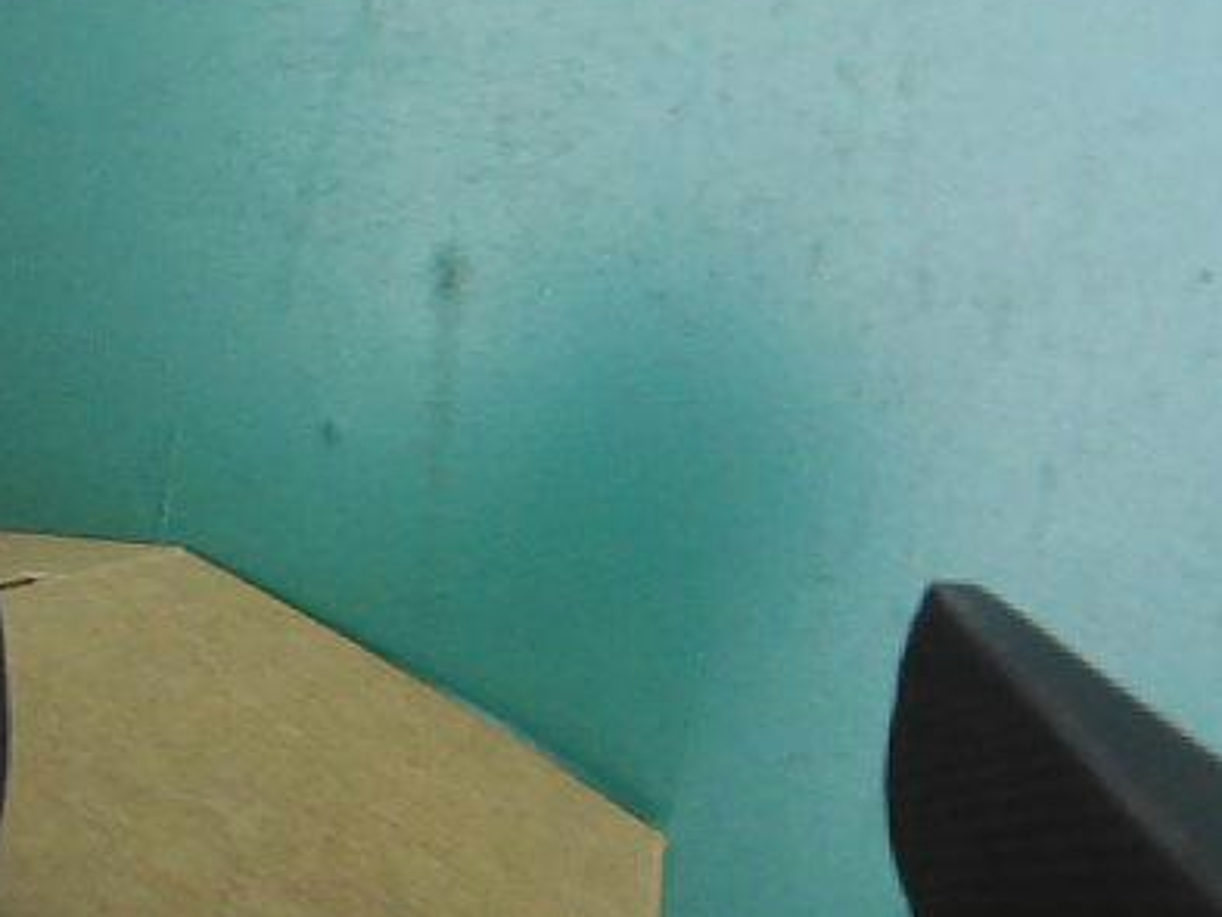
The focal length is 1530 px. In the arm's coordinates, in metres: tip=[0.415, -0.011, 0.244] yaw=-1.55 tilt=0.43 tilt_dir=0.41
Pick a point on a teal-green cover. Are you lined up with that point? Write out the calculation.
Teal-green cover: pixel (685, 76)
Going straight down, the gripper lands at: (586, 484)
Gap right in the image ≈ 0.017 m
Gap up in the image ≈ 0.078 m
Image right, in the arm's axes = (cos(yaw), sin(yaw)) = (cos(-1.55), sin(-1.55)) = (0.021, -1.000)
Image up, in the arm's axes = (-sin(yaw), cos(yaw)) = (1.000, 0.021)
Move = gap right × image right + gap up × image up = 0.017 × (0.021, -1.000) + 0.078 × (1.000, 0.021) = (0.078, -0.015) m
Target = tip + move = (0.415, -0.011) + (0.078, -0.015) = (0.493, -0.026) m
Length of the move = √(0.078² + (-0.015)²) = 0.079 m
Lined up (within 0.02 m)? 0.079 ≥ 0.02, so no
